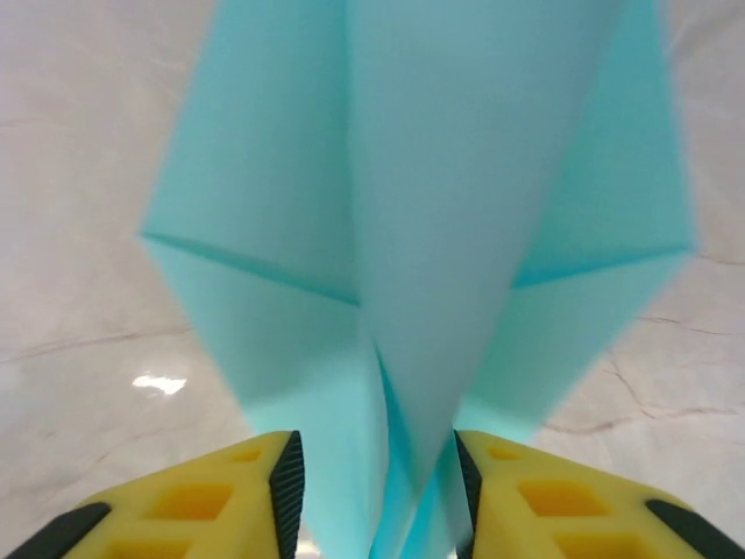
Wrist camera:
Prompt: Forward distance along the gripper's axis, fingertips to the plane at pixel (431, 210), in mm?
Response: 29 mm

Prompt: is the gripper right of the plane at pixel (431, 210)
Response: no

